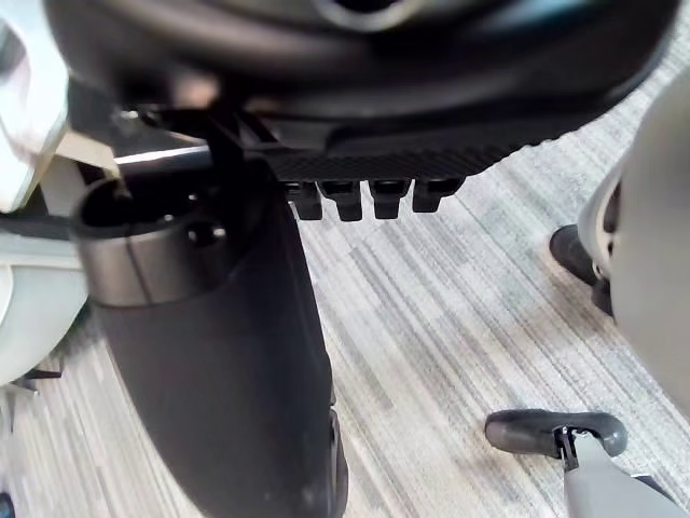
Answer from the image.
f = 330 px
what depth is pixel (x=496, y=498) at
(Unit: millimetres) About 532 mm.
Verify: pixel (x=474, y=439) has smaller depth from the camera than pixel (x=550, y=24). No.
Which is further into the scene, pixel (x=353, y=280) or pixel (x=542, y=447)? Pixel (x=353, y=280).
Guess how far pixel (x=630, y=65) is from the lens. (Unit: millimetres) About 45 mm.
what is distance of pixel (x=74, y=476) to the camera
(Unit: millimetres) About 1078 mm.
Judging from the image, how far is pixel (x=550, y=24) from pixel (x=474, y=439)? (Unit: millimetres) About 639 mm.
